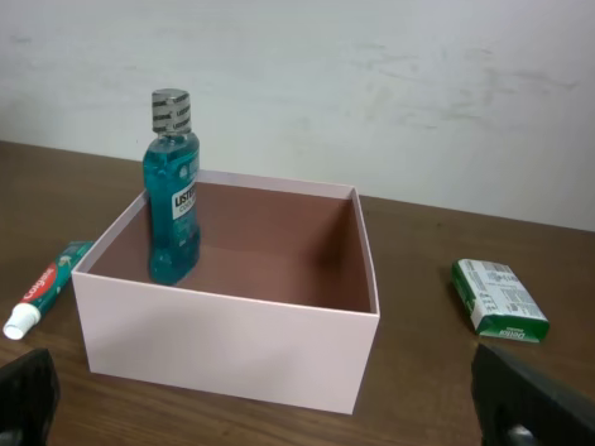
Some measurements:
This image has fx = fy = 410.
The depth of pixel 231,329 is 25.2 centimeters.
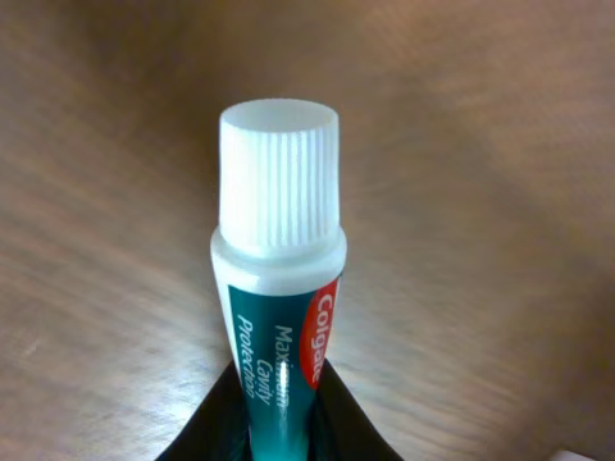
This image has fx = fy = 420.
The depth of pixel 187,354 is 12.6 centimeters.
